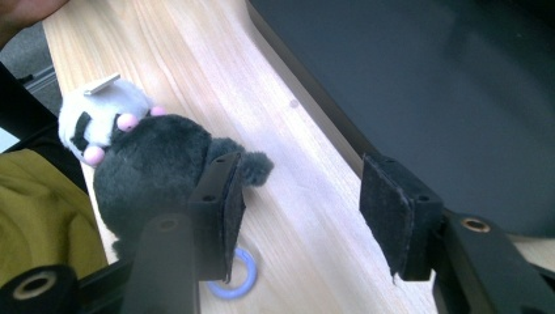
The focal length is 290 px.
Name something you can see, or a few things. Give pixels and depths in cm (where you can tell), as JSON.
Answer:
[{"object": "toy", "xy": [149, 170], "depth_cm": 14.2}, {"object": "pale blue ring", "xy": [242, 278]}]

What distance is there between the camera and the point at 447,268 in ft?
0.212

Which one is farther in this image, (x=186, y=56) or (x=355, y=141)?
(x=186, y=56)

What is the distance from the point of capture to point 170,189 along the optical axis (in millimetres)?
134

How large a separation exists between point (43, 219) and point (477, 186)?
12.15 inches

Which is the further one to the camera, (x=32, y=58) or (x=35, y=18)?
(x=32, y=58)

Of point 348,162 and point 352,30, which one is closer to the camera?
point 348,162

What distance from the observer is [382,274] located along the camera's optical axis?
5.95 inches

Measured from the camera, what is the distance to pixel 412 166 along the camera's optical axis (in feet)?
0.543

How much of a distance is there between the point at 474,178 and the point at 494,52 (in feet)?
0.289

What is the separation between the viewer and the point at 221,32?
0.745 feet

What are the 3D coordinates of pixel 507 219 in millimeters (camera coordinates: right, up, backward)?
(121, -33, -148)

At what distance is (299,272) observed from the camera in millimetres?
158

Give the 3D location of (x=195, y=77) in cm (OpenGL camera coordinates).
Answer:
(-6.1, 6.0, -21.5)

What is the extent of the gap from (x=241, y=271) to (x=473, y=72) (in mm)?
189

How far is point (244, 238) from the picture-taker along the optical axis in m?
0.169

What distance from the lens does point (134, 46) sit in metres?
0.237

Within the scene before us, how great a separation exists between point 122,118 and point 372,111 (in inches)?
5.76
